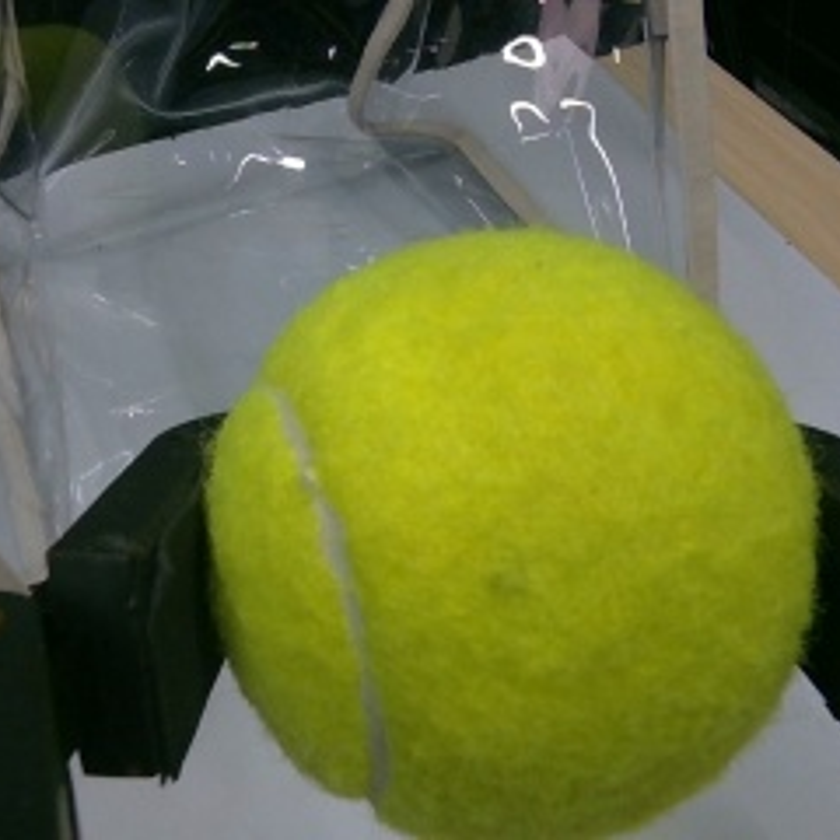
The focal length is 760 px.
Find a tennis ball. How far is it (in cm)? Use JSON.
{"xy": [516, 491], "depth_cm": 6.1}
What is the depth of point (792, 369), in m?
0.324
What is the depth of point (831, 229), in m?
0.403
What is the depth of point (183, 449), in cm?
8.8
